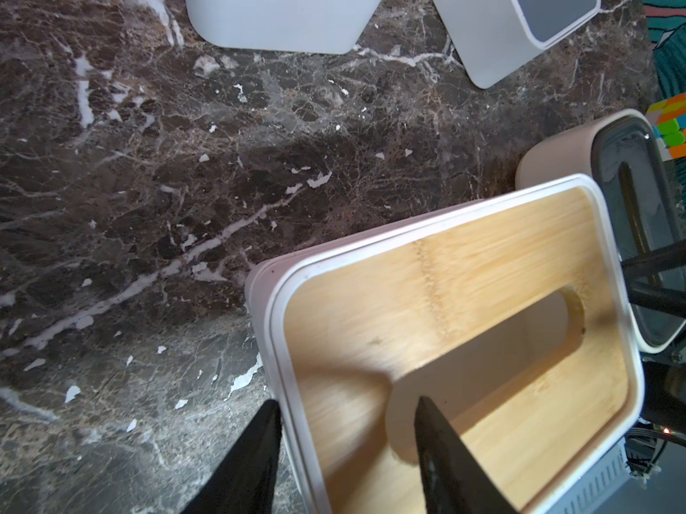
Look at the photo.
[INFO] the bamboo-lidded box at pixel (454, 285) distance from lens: 11 cm
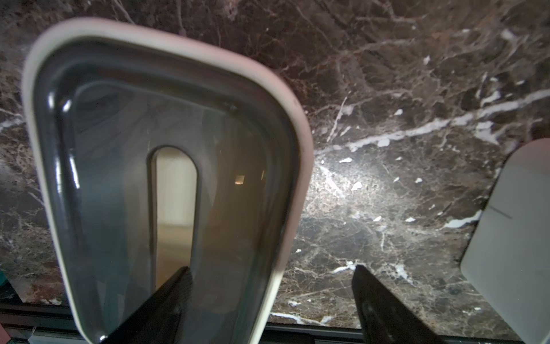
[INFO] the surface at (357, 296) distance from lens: 9 cm
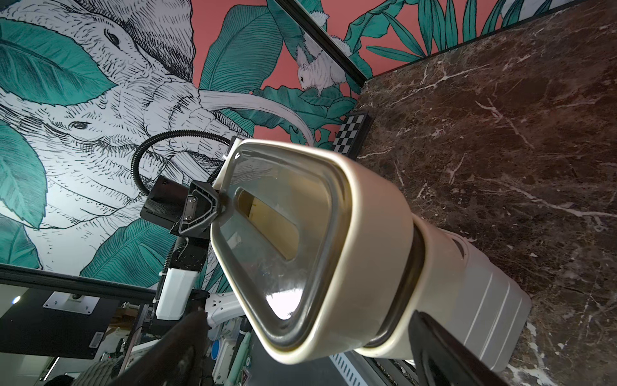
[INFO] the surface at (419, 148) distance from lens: 56 cm
